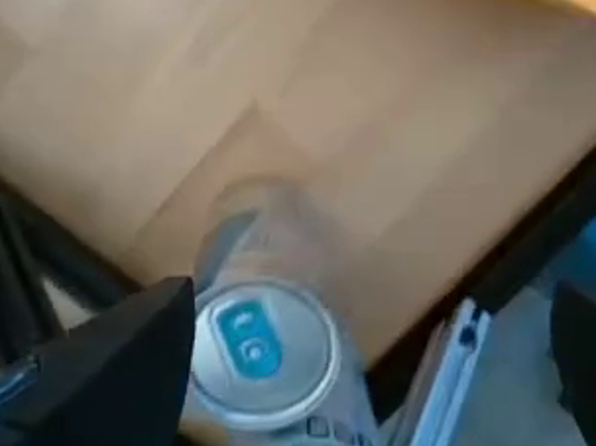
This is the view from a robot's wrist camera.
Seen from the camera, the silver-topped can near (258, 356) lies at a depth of 20.0 centimeters.
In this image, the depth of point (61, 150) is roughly 31.3 centimeters.
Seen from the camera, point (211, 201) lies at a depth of 32.3 centimeters.
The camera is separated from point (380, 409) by 35.5 centimeters.
